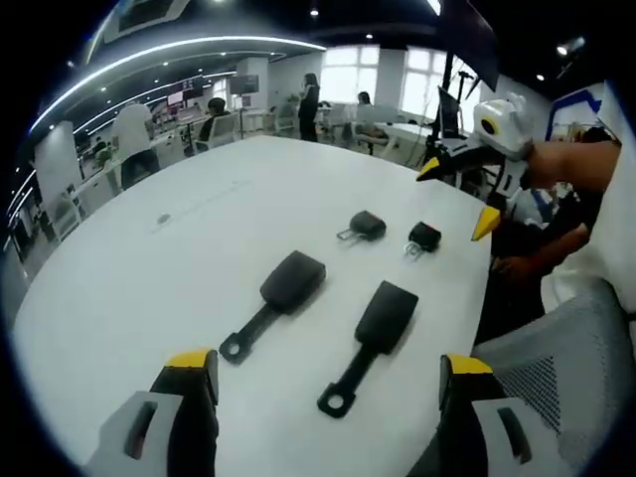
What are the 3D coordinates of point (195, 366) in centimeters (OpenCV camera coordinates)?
(-6.2, 5.4, 7.5)

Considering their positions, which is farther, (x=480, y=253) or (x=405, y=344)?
(x=480, y=253)

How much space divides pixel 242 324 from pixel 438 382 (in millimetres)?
221

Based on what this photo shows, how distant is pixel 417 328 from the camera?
0.218 m

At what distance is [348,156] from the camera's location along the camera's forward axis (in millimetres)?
677

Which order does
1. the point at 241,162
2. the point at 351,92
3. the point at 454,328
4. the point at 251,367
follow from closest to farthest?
the point at 251,367 → the point at 454,328 → the point at 241,162 → the point at 351,92

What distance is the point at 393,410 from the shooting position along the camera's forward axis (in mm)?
149

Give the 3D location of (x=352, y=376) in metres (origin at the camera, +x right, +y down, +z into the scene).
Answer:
(0.026, 0.118, 0.176)

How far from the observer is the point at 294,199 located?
411 millimetres

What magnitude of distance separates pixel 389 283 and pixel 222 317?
0.195 m

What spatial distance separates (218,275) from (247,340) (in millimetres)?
107

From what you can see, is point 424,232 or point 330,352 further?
point 424,232

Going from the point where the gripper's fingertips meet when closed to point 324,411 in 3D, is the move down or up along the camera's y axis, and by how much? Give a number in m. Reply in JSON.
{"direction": "down", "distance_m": 0.082}

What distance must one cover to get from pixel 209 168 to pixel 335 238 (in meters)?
0.517

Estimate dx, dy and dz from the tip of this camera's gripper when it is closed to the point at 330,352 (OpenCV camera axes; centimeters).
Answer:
(0.2, 4.1, 8.0)

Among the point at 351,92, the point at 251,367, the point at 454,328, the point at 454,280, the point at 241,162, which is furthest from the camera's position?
the point at 351,92

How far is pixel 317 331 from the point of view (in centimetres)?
21.2

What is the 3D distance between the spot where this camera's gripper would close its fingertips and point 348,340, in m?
0.099

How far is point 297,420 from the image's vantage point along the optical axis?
0.140 meters

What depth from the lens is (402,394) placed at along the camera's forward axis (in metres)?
0.161

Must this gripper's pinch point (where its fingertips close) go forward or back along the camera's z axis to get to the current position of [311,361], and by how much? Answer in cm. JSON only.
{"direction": "forward", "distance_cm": 7.2}

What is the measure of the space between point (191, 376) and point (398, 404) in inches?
7.05

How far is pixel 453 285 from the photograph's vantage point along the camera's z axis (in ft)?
0.876

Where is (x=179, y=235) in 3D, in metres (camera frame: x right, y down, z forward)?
(-0.258, -0.032, 0.308)

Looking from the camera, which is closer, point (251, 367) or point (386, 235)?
point (251, 367)

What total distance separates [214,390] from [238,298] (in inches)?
6.62

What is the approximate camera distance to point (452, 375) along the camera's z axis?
7.4cm
